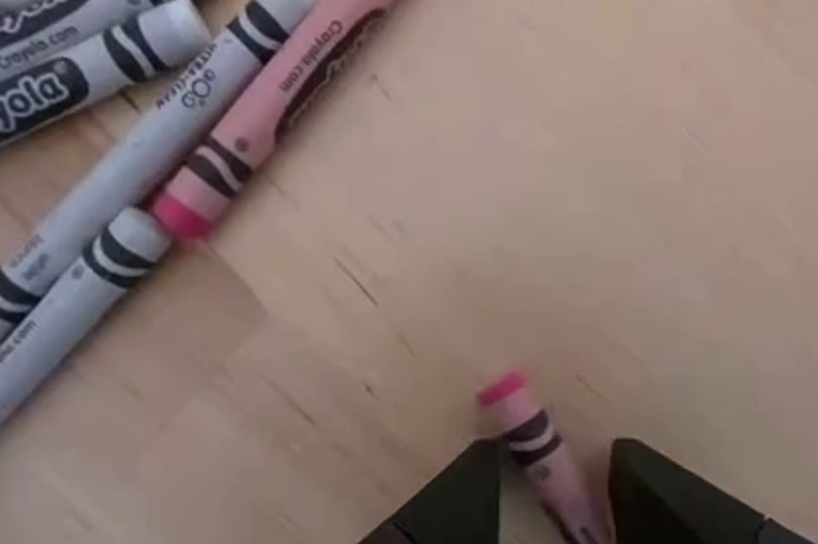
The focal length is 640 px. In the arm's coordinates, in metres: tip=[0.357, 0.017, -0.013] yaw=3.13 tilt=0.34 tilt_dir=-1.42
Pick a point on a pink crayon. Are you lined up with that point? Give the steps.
Pink crayon: at (529, 434)
Where the gripper would land: (565, 461)
Offset right in the picture ≈ -0.006 m
Offset up in the picture ≈ 0.006 m
Picture right, in the arm's axes = (cos(yaw), sin(yaw)) = (cos(3.13), sin(3.13)) = (-1.000, 0.012)
Picture up, in the arm's axes = (-sin(yaw), cos(yaw)) = (-0.012, -1.000)
Move = offset right · picture right + offset up · picture up = -0.006 · (-1.000, 0.012) + 0.006 · (-0.012, -1.000) = (0.006, -0.006) m
New position = tip + move = (0.357, 0.017) + (0.006, -0.006) = (0.363, 0.011) m
Distance to move = √(0.006² + (-0.006)²) = 0.008 m
Lined up (within 0.02 m)? 0.008 < 0.02, so yes
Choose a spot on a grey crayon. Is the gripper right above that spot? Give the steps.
Grey crayon: at (119, 258)
Where the gripper would land: (565, 461)
Offset right in the picture ≈ -0.070 m
Offset up in the picture ≈ 0.033 m
Picture right, in the arm's axes = (cos(yaw), sin(yaw)) = (cos(3.13), sin(3.13)) = (-1.000, 0.012)
Picture up, in the arm's axes = (-sin(yaw), cos(yaw)) = (-0.012, -1.000)
Move = offset right · picture right + offset up · picture up = -0.070 · (-1.000, 0.012) + 0.033 · (-0.012, -1.000) = (0.070, -0.034) m
New position = tip + move = (0.357, 0.017) + (0.070, -0.034) = (0.427, -0.017) m
Distance to move = √(0.070² + (-0.034)²) = 0.078 m
Lined up (within 0.02 m)? 0.078 ≥ 0.02, so no
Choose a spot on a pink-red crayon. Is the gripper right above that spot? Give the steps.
Pink-red crayon: at (195, 200)
Where the gripper would land: (565, 461)
Offset right in the picture ≈ -0.058 m
Offset up in the picture ≈ 0.042 m
Picture right, in the arm's axes = (cos(yaw), sin(yaw)) = (cos(3.13), sin(3.13)) = (-1.000, 0.012)
Picture up, in the arm's axes = (-sin(yaw), cos(yaw)) = (-0.012, -1.000)
Move = offset right · picture right + offset up · picture up = -0.058 · (-1.000, 0.012) + 0.042 · (-0.012, -1.000) = (0.057, -0.043) m
New position = tip + move = (0.357, 0.017) + (0.057, -0.043) = (0.414, -0.026) m
Distance to move = √(0.057² + (-0.043)²) = 0.071 m
Lined up (within 0.02 m)? 0.071 ≥ 0.02, so no
